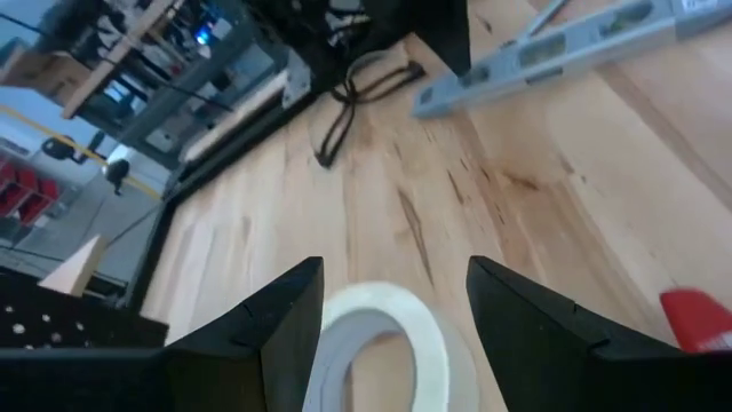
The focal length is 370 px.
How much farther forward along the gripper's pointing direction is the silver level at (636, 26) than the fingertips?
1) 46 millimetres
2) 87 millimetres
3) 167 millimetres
3
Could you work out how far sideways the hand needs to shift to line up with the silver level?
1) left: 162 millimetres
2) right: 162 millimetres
2
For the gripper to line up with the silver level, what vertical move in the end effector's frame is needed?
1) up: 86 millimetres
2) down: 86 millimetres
1
